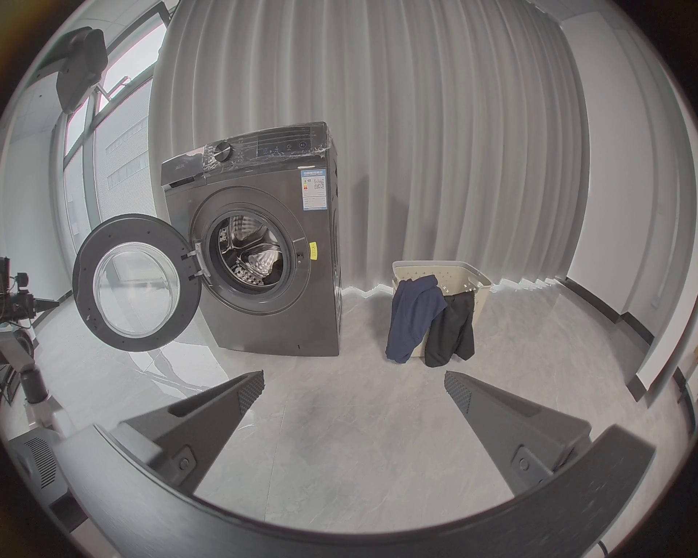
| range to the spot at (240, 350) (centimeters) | 79 |
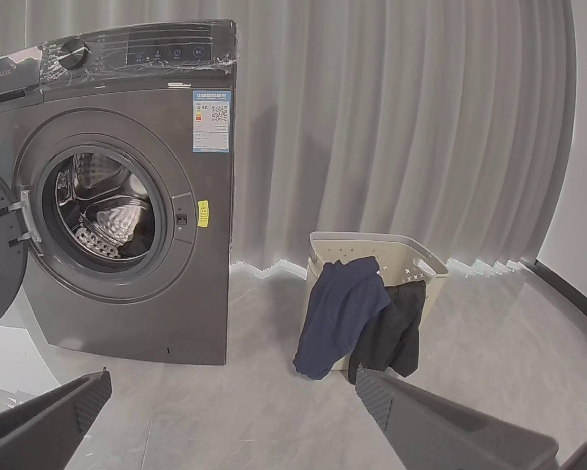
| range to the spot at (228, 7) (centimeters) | 74 |
